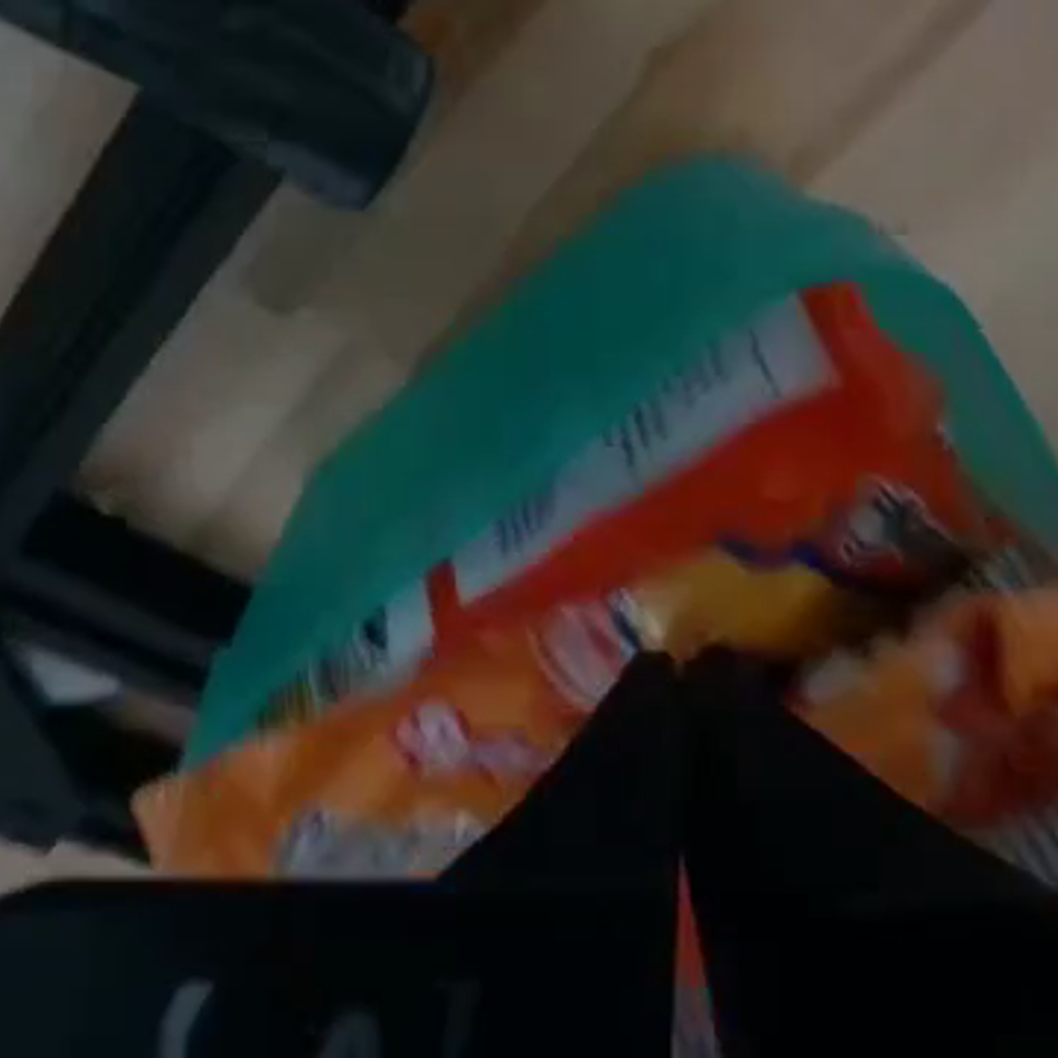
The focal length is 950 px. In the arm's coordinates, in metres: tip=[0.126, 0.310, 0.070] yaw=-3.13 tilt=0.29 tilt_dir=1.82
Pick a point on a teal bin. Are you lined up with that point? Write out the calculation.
Teal bin: at (709, 239)
Going straight down, the gripper lands at: (627, 379)
Gap right in the image ≈ 0.007 m
Gap up in the image ≈ 0.037 m
Image right, in the arm's axes = (cos(yaw), sin(yaw)) = (cos(-3.13), sin(-3.13)) = (-1.000, -0.012)
Image up, in the arm's axes = (-sin(yaw), cos(yaw)) = (0.012, -1.000)
Move = gap right × image right + gap up × image up = 0.007 × (-1.000, -0.012) + 0.037 × (0.012, -1.000) = (-0.007, -0.037) m
Goal = tip + move = (0.126, 0.310) + (-0.007, -0.037) = (0.119, 0.273) m
Length of the move = √((-0.007)² + (-0.037)²) = 0.038 m
Lined up (within 0.02 m)? 0.038 ≥ 0.02, so no
